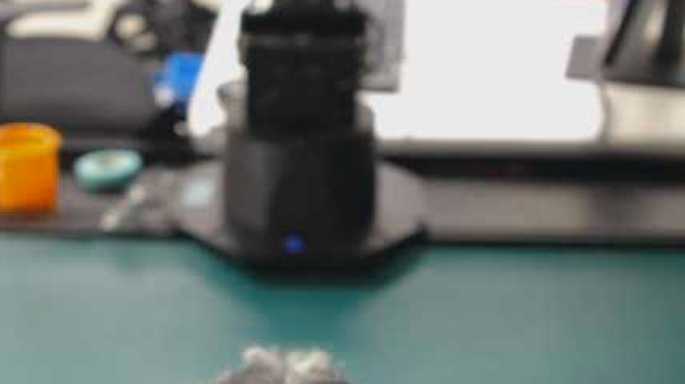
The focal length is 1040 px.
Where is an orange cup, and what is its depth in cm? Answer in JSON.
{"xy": [23, 164], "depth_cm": 83.4}
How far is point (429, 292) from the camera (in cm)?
77.1
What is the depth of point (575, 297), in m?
0.773
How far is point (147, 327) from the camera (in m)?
0.717
